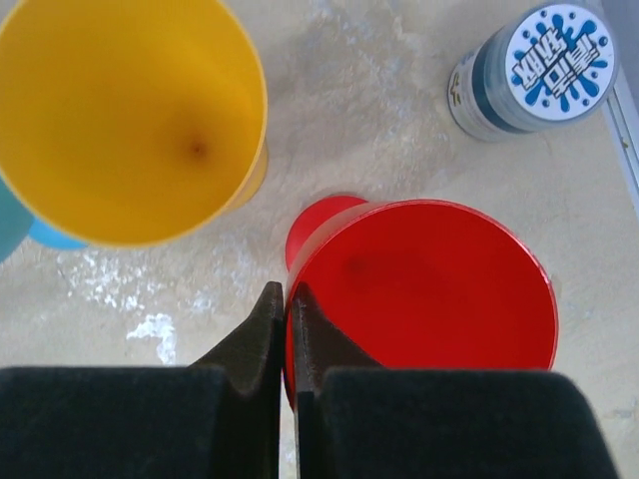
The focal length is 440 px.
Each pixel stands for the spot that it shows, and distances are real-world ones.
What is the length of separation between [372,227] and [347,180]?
0.513 ft

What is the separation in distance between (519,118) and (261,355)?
215 millimetres

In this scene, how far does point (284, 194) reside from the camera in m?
0.29

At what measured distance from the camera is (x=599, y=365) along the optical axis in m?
0.33

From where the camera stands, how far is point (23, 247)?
0.28 meters

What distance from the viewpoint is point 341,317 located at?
153mm

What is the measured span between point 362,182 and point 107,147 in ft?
0.56

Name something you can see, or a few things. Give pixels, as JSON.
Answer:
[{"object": "upright red wine glass", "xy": [431, 278]}]

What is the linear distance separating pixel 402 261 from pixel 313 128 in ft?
0.54

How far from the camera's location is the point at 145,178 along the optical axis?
191 millimetres

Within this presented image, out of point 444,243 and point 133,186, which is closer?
point 444,243

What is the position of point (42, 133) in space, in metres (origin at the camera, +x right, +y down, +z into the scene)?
(-0.092, -0.035, 0.137)

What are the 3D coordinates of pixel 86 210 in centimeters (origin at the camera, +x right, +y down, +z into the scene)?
(-7.8, -1.0, 14.0)

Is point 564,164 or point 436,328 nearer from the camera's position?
point 436,328

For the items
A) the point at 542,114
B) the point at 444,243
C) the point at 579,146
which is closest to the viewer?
the point at 444,243

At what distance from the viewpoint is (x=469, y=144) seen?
30.4cm

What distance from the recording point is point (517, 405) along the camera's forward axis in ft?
0.11

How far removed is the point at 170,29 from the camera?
0.15 metres
